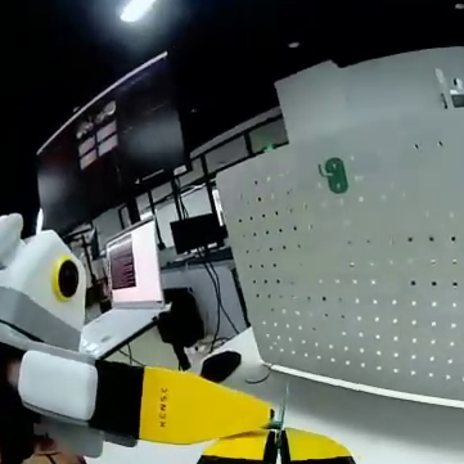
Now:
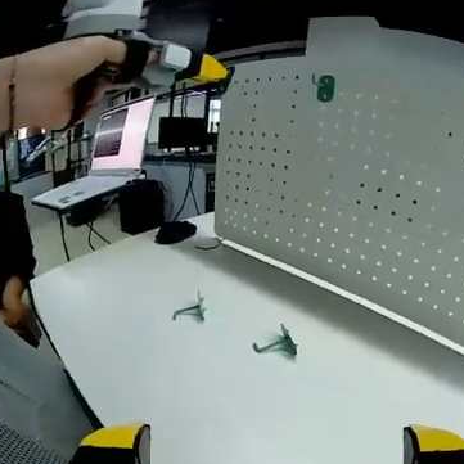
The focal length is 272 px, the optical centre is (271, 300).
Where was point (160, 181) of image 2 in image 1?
[188, 288]
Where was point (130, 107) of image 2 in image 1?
[133, 233]
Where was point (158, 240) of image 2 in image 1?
[206, 377]
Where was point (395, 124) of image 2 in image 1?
[430, 198]
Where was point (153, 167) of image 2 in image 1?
[177, 274]
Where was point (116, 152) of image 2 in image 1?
[133, 283]
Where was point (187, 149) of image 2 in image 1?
[205, 248]
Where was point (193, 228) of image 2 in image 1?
[237, 356]
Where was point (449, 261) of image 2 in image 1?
out of view
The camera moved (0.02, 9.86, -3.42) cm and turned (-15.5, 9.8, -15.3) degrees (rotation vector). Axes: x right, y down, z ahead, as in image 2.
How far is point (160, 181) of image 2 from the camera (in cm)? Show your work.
Same point in image 1: (188, 288)
Lens distortion: too large to triangulate
Depth ≈ 222.8 cm
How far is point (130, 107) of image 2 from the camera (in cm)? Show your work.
Same point in image 1: (133, 233)
Lens distortion: too large to triangulate
Depth ≈ 57.4 cm
